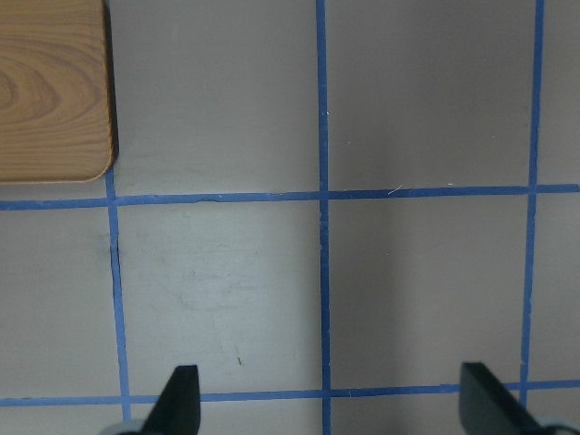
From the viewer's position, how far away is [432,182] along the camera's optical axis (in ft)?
1.598

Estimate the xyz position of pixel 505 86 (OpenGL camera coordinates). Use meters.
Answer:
(0.242, 0.147, -0.476)

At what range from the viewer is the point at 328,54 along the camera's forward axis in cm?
47.0

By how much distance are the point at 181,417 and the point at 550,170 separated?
0.504m

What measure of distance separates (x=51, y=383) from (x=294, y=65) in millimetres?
467

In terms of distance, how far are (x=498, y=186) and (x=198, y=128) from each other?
34.8 centimetres

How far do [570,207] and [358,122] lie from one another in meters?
0.266

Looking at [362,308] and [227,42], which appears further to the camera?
[362,308]

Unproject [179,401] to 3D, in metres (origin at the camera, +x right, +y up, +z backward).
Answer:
(-0.032, -0.053, -0.123)

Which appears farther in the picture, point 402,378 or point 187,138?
point 402,378

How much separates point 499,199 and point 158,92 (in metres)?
0.404

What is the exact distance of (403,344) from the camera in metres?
0.508

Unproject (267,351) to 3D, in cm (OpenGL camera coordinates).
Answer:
(-2.7, -15.9, -50.7)

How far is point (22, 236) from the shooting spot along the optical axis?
48.9 centimetres

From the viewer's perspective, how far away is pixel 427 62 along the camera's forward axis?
0.472m

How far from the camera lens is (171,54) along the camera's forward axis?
469 millimetres

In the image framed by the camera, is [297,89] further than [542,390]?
No

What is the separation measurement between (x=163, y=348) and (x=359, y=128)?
342 mm

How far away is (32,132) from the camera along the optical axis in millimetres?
474

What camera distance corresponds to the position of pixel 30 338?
0.503 metres

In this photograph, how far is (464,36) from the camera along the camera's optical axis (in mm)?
470
